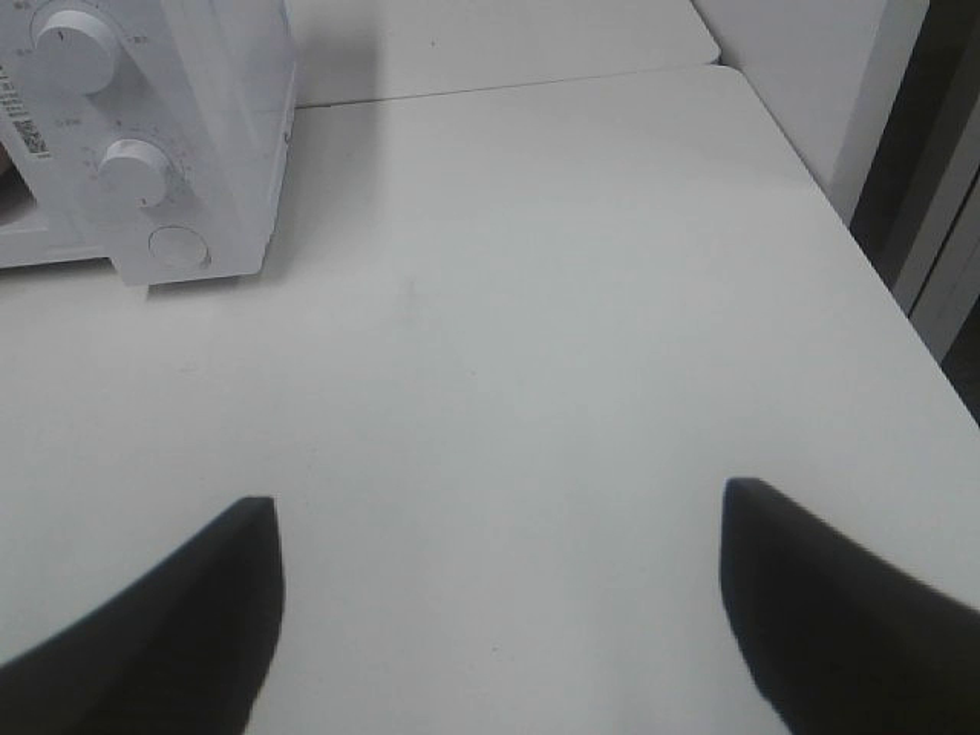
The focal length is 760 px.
Is the round button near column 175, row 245 less broad than 0.084 m? -> yes
in the photo, does the round button have to go down or up to get to the microwave near column 147, row 107? -> up
